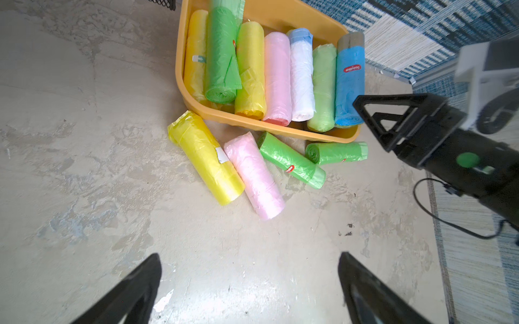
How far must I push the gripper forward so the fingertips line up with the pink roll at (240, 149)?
That'd be 0.193 m.
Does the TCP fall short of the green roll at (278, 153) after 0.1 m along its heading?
Yes.
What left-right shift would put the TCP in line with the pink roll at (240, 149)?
0.016 m to the left.
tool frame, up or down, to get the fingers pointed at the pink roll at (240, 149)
For pointing at the pink roll at (240, 149), the required vertical shift in gripper coordinates is down.
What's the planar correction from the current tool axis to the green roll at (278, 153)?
You'd move 0.047 m to the right and 0.046 m down.
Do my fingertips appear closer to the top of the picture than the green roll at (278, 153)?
No.
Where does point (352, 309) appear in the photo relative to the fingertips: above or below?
In the photo, point (352, 309) is below the fingertips.
